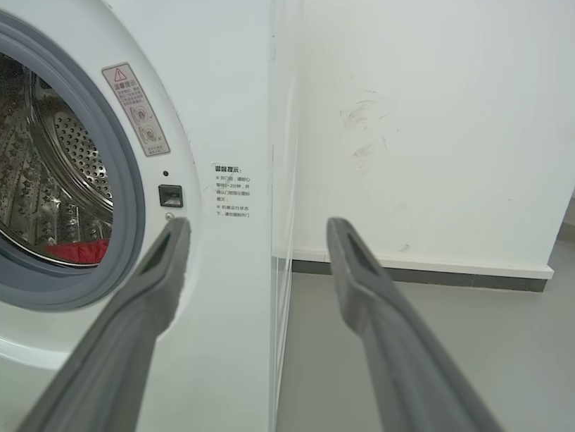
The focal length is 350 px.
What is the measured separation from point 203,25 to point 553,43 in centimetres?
82.3

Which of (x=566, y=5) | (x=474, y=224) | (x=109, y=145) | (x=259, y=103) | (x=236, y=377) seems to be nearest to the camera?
(x=259, y=103)

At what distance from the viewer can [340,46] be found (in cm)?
78.2

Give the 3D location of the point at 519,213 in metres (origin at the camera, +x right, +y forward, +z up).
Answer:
(0.570, 0.902, 0.008)

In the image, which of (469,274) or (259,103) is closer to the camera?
(259,103)

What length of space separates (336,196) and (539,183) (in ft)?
1.56

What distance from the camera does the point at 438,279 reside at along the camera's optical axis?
99.3cm

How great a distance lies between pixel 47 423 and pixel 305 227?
93.6 centimetres

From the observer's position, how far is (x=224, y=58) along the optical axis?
250 mm

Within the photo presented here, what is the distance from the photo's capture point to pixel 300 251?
101.8 centimetres

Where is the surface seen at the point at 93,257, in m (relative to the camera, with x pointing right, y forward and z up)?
(-0.318, 0.537, -0.068)

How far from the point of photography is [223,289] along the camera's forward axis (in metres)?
0.34

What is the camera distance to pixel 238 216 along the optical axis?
1.001 ft

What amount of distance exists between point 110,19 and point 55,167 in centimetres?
51.0

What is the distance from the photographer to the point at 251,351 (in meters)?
0.38

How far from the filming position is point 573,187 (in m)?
0.86

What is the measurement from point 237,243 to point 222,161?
79mm

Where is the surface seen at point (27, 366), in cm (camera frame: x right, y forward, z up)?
(-35.0, 43.0, -20.5)

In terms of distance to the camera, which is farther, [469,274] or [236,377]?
[469,274]

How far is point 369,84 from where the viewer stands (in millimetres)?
813

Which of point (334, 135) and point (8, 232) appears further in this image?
point (334, 135)

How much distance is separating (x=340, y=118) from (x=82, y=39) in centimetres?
66.2

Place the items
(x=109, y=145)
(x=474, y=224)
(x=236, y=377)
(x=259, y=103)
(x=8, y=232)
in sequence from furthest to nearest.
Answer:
(x=474, y=224)
(x=8, y=232)
(x=236, y=377)
(x=109, y=145)
(x=259, y=103)
